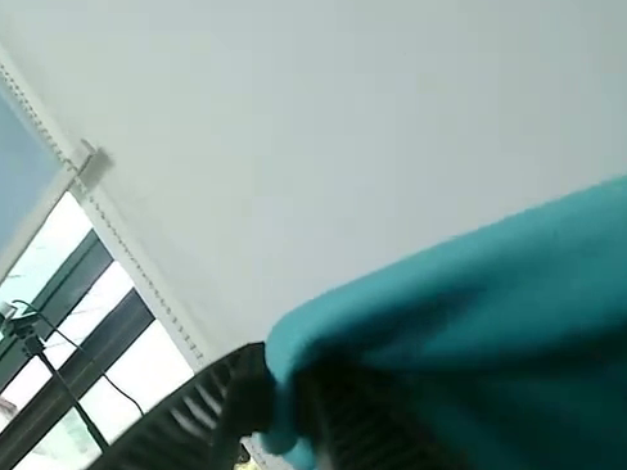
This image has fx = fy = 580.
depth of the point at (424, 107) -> 56.2 centimetres
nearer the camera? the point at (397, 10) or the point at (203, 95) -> the point at (397, 10)
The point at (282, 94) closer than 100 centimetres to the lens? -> yes
